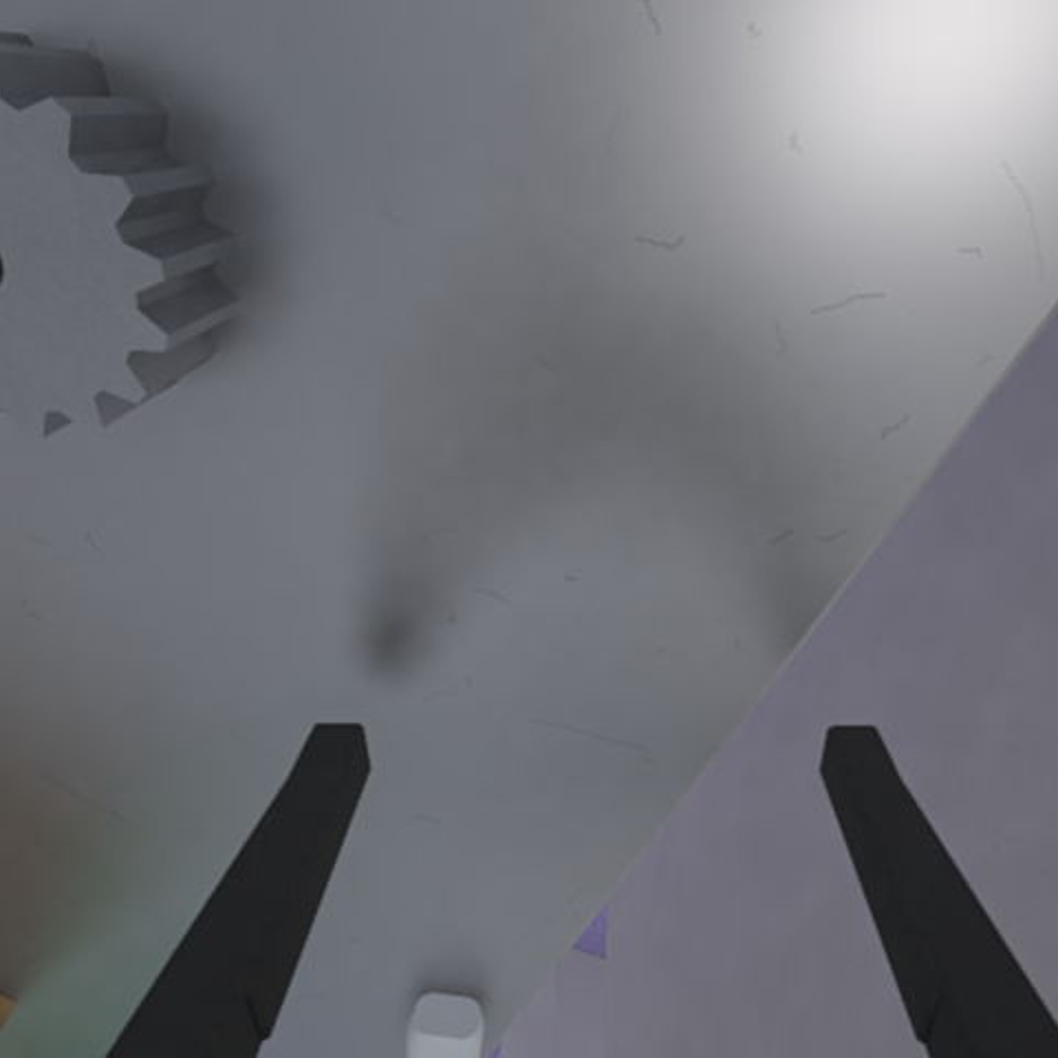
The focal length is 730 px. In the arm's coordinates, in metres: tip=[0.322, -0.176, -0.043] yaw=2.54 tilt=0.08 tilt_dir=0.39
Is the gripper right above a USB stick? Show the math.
USB stick: pixel (444, 1028)
Spot straight below the gripper: (598, 706)
Error right in the image ≈ -0.033 m
Error up in the image ≈ -0.091 m
Image right, in the arm's axes = (cos(yaw), sin(yaw)) = (cos(2.54), sin(2.54)) = (-0.824, 0.566)
Image up, in the arm's axes = (-sin(yaw), cos(yaw)) = (-0.566, -0.824)
Move = error right * image right + error up * image up = -0.033 * (-0.824, 0.566) + (-0.091) * (-0.566, -0.824) = (0.079, 0.056) m
Goal = tip + move = (0.322, -0.176) + (0.079, 0.056) = (0.401, -0.120) m
Distance to move = sqrt(0.079^2 + 0.056^2) = 0.097 m
Lined up (within 0.02 m)? 0.097 >= 0.02, so no
